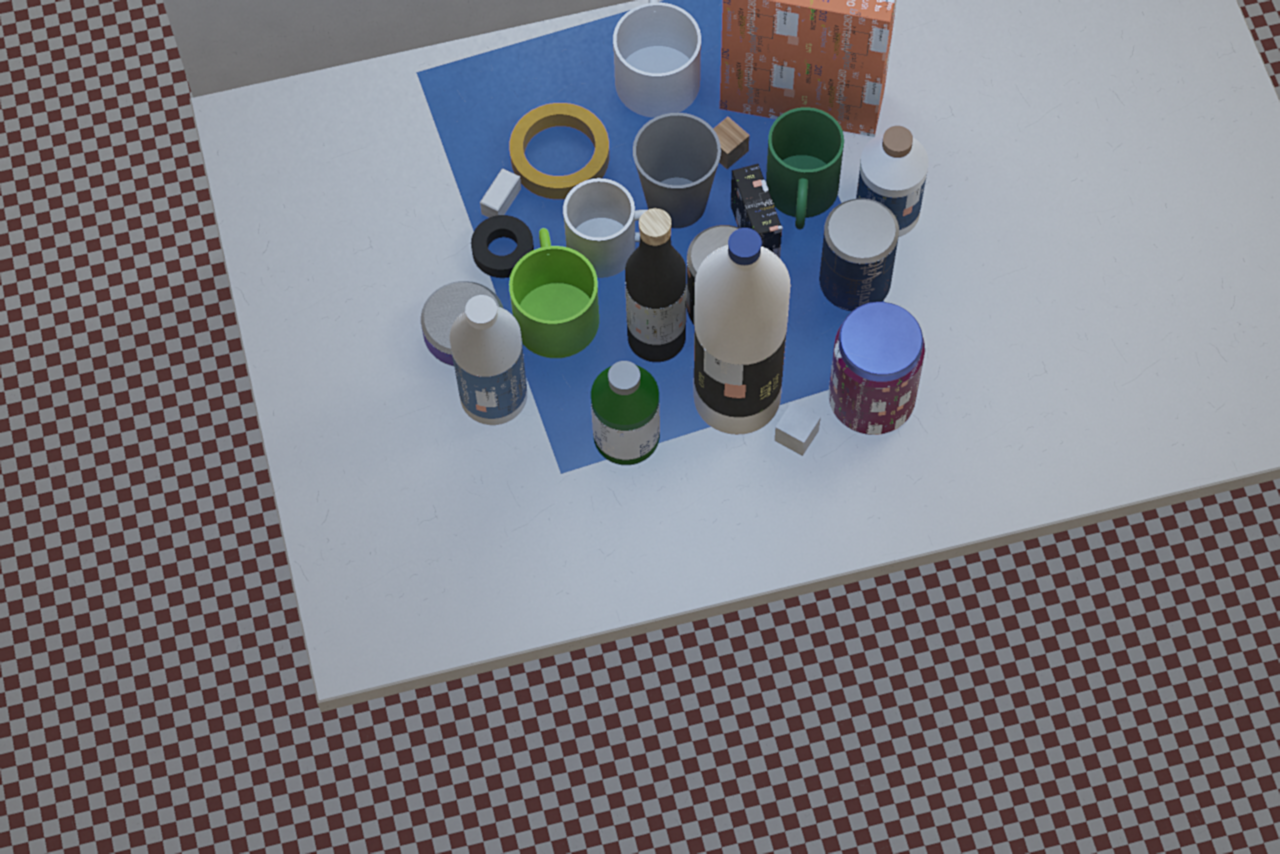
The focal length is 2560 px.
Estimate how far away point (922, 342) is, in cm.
245.1
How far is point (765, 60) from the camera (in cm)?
261.8
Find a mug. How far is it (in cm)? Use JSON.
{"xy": [601, 224], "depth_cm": 265.7}
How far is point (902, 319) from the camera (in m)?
2.461
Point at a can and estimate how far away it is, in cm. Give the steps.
Position in the image: (858, 253)
Edge pixels: (822, 251), (894, 259)
Size in the image = √((894 - 822)² + (259 - 251)²) = 72 px
True size ≈ 7.1 cm
Distance from the camera = focal length · true size / size in the image = 2560 · 7.1 / 72 = 252.4 cm
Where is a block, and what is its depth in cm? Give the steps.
Position in the image: (500, 194)
Edge pixels: (487, 216), (514, 174)
Size in the image = √((514 - 487)² + (216 - 174)²) = 50 px
True size ≈ 5.3 cm
Distance from the camera = focal length · true size / size in the image = 2560 · 5.3 / 50 = 271.4 cm
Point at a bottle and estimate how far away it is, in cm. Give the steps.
Position in the image: (488, 362)
Edge pixels: (454, 364), (522, 355)
Size in the image = √((522 - 454)² + (364 - 355)²) = 69 px
True size ≈ 6.6 cm
Distance from the camera = focal length · true size / size in the image = 2560 · 6.6 / 69 = 244.9 cm
